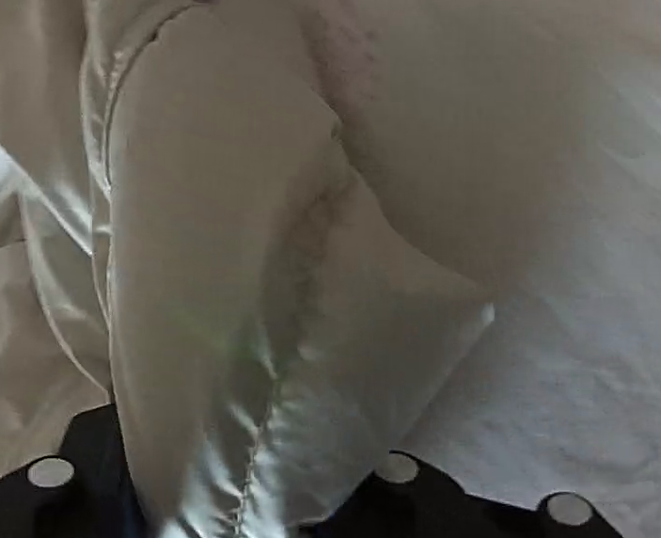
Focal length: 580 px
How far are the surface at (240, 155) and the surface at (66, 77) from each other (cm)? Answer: 6 cm
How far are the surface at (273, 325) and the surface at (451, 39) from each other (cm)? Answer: 10 cm
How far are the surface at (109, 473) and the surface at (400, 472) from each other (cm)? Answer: 5 cm
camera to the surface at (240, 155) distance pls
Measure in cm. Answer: 9 cm
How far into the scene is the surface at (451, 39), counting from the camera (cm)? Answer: 14 cm
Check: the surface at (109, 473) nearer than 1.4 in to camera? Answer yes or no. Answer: no
